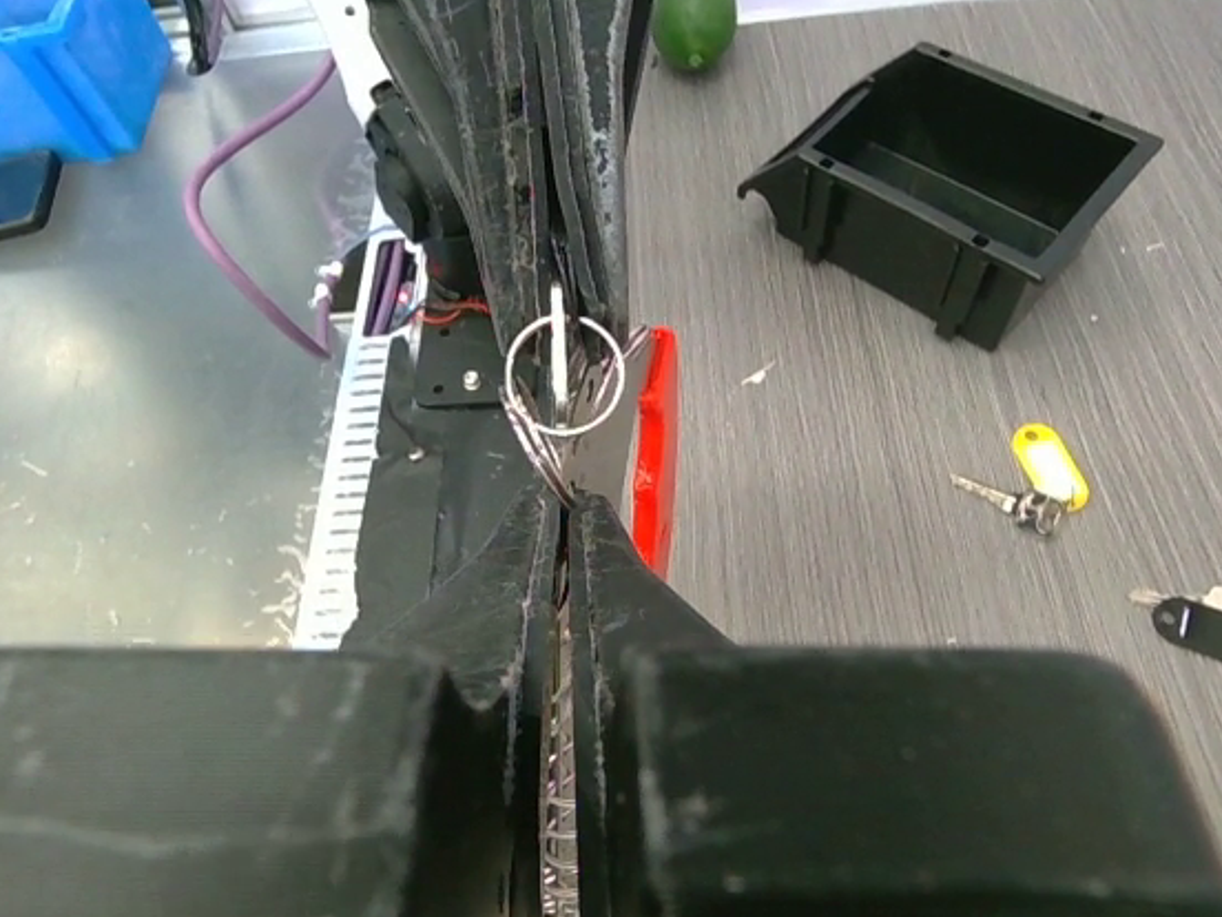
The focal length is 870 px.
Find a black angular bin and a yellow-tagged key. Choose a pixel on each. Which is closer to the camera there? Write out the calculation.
Black angular bin: at (946, 182), depth ≈ 53.4 cm
Yellow-tagged key: at (1041, 450), depth ≈ 43.0 cm
Compare the depths: 43.0 < 53.4
Closer: yellow-tagged key
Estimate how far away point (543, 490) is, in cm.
13.8
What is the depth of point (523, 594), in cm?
9.7
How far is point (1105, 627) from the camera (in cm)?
38.6
